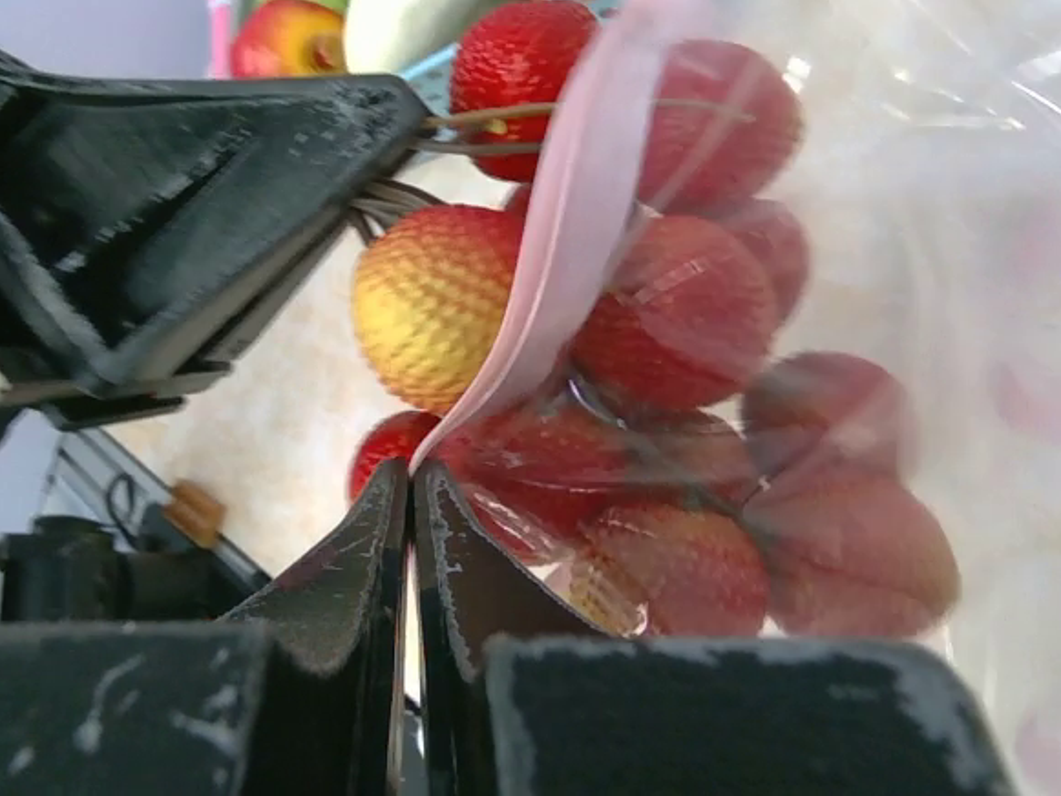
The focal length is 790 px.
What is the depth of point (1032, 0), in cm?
28.3
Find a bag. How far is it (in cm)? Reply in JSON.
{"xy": [937, 225], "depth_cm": 29.1}
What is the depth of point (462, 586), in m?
0.086
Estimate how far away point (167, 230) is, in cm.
16.0
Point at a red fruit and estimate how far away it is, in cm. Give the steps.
Position in the image: (722, 146)
Edges: (709, 205), (746, 48)
Size in pixels = sqrt((746 - 709)^2 + (205 - 48)^2) = 161 px
Physical size ≈ 3.1 cm
Depth = focal length * physical size / size in pixels = 790 * 3.1 / 161 = 15.2 cm
